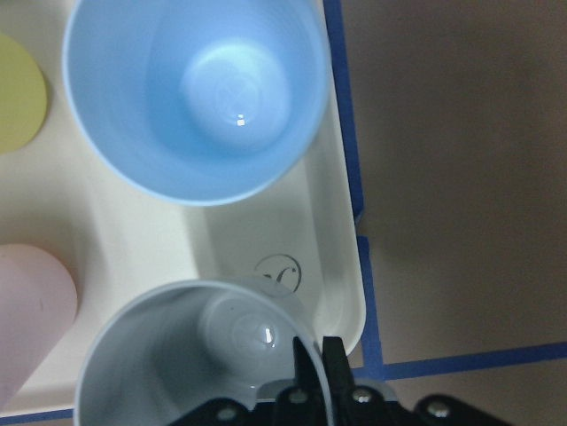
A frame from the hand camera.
Question: Estimate the camera's range to the pale grey IKEA cup near column 167, row 354. I need it in centimetres. Leave out the unit.
Answer: 17.9

Question: Checking: how far is point column 3, row 360 from my camera right now (centimetres)? Leave out the unit.
Answer: 15.0

Question: From where this photo was taken, how far away is point column 304, row 280 (centimetres)? Leave out the unit.
Answer: 21.6

Question: Which sits in front relative to the camera, point column 50, row 205 or point column 174, row 194?
Answer: point column 174, row 194

Question: i need the depth for point column 67, row 284
I need it in centimetres. Leave out the unit.
Answer: 20.8

Question: From where the camera stands, is point column 395, row 171 or point column 135, row 380 closer?
Answer: point column 135, row 380

Question: how far is the pale grey IKEA cup near column 167, row 354 from point column 50, row 205 in real life
I need it in centimetres. Leave out the unit.
Answer: 10.1

